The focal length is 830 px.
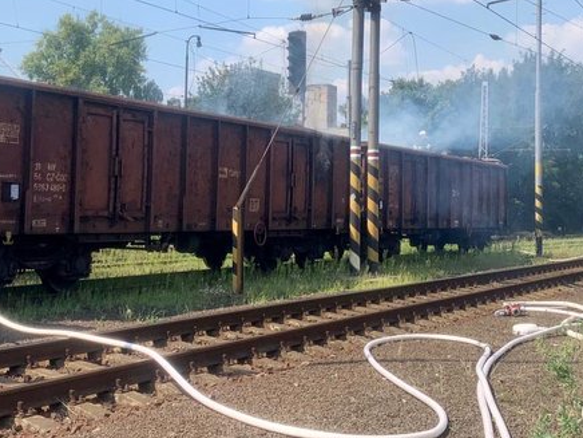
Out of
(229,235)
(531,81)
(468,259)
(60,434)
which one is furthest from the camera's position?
(531,81)

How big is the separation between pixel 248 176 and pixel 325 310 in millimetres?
4984

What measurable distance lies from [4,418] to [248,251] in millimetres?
10533

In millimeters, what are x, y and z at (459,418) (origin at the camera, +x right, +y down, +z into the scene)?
(1222, 1455, 6381)

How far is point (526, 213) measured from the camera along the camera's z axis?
47.9m

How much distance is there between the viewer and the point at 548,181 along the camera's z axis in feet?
162

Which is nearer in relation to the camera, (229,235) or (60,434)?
(60,434)

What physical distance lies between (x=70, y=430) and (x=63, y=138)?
263 inches

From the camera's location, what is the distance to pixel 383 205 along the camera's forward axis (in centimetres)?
2006

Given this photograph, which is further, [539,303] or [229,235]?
[229,235]

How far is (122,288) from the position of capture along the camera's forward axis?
44.2ft

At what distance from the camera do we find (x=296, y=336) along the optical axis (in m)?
9.05

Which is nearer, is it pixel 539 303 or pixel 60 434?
pixel 60 434

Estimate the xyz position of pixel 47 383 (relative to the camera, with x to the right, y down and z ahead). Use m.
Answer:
(-1.79, 1.20, 6.09)

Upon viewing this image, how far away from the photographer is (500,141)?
46.2 meters

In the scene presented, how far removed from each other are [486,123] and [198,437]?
110 ft

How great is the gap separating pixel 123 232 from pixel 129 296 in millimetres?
1113

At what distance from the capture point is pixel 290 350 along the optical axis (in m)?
8.81

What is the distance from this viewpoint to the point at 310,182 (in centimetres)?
1803

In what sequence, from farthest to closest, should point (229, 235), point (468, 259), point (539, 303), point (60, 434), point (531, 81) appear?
1. point (531, 81)
2. point (468, 259)
3. point (229, 235)
4. point (539, 303)
5. point (60, 434)

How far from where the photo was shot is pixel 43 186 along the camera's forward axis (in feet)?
36.8

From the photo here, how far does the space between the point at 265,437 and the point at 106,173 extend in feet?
24.4

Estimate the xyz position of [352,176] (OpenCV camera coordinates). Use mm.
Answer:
(1248, -905, 17478)
